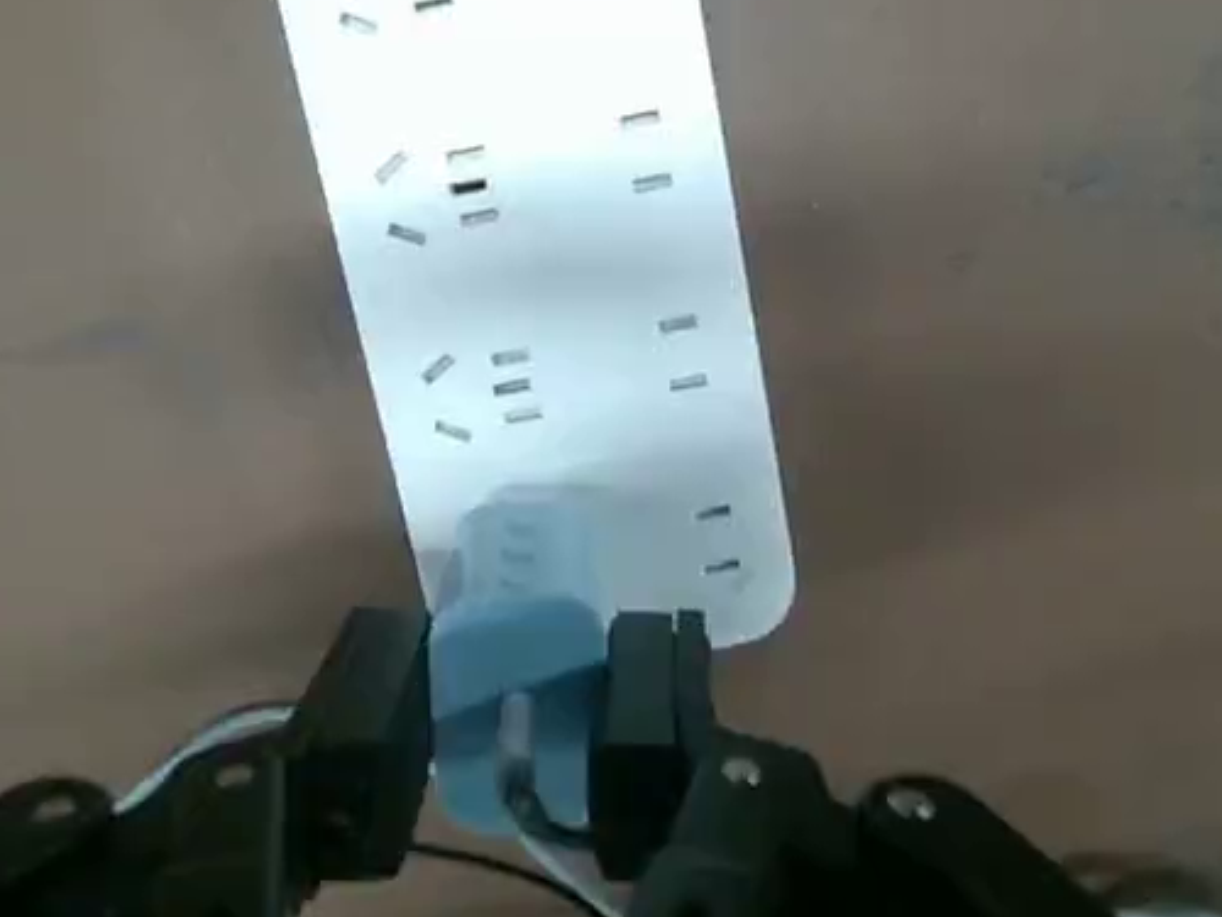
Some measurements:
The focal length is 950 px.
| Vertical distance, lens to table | 8.5 in |
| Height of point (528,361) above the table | 0.9 in |
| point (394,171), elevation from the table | 0.9 in |
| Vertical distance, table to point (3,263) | 0.0 in |
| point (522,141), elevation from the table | 0.9 in |
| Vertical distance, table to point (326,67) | 0.9 in |
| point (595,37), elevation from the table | 0.9 in |
